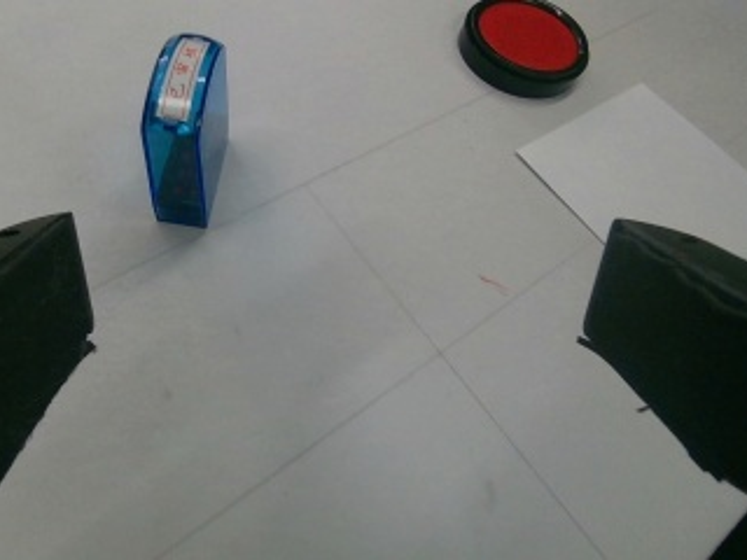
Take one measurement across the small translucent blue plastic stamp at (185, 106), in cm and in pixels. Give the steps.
True size ≈ 6.9 cm
Edge pixels: (185, 33), (185, 225)
Size in pixels = 225 − 33 = 192 px
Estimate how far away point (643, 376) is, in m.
0.08
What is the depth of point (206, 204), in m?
0.20
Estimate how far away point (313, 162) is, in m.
0.23
